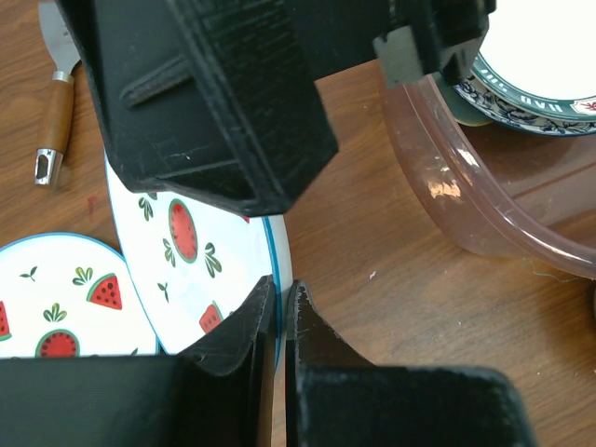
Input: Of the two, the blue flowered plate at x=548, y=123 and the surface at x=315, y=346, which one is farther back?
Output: the blue flowered plate at x=548, y=123
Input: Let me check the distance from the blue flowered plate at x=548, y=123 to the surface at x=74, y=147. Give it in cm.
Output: about 44.8 cm
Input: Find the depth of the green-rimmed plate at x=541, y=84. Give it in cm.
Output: about 30.9 cm
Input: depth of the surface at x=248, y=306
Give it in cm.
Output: about 10.7 cm
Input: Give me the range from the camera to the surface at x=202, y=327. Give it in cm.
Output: about 21.6 cm
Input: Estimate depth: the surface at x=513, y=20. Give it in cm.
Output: about 32.6 cm
